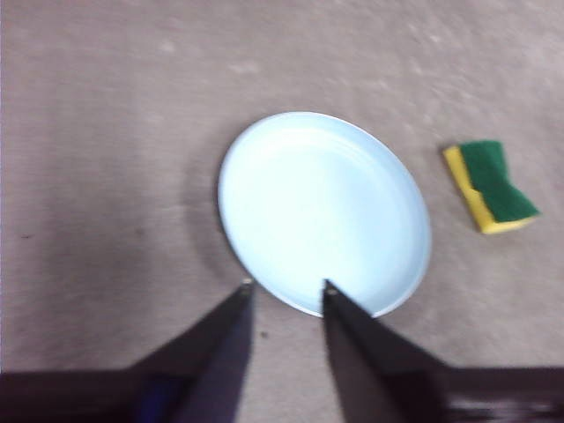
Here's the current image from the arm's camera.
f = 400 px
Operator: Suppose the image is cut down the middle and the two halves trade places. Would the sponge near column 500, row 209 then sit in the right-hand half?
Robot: no
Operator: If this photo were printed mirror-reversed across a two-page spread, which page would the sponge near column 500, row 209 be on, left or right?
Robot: left
